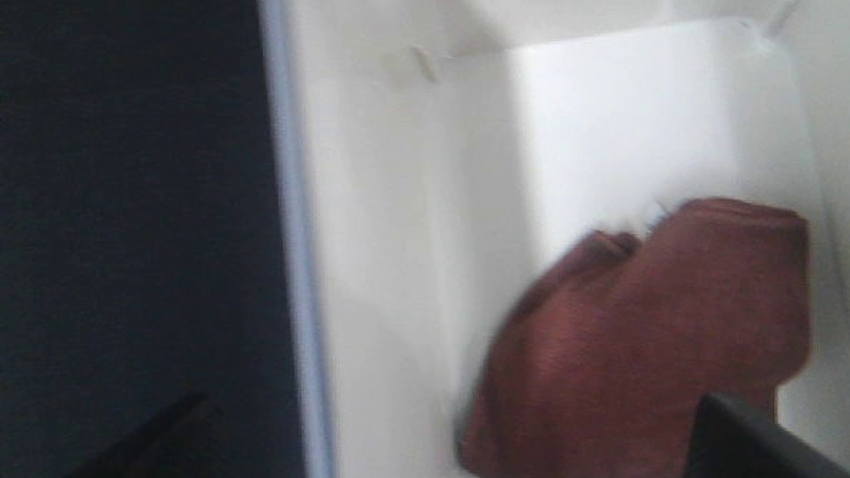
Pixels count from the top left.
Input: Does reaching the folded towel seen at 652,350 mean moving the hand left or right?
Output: Right
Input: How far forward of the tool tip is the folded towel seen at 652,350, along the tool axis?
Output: 23.4 centimeters
